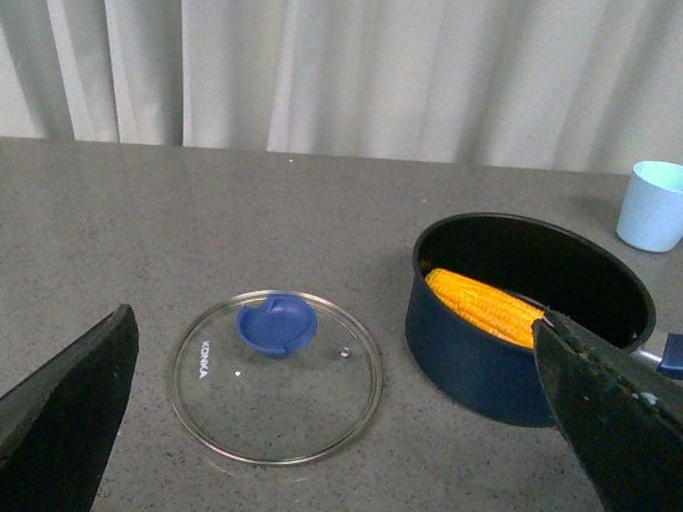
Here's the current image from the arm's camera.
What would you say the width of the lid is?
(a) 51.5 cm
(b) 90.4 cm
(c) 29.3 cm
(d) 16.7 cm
d
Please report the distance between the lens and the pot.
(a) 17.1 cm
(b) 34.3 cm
b
